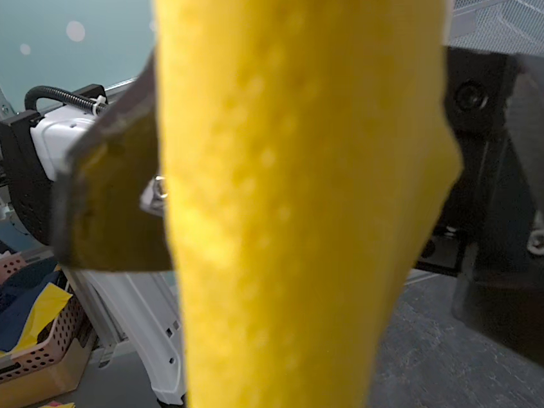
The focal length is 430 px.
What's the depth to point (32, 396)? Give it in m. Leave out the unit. 0.754
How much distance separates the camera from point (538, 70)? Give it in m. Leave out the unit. 0.095
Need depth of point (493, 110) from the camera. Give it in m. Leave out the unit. 0.115
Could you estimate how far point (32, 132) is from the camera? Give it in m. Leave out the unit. 0.355
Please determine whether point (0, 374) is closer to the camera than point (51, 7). no
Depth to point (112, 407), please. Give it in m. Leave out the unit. 0.708
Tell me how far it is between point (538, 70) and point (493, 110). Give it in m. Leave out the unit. 0.020
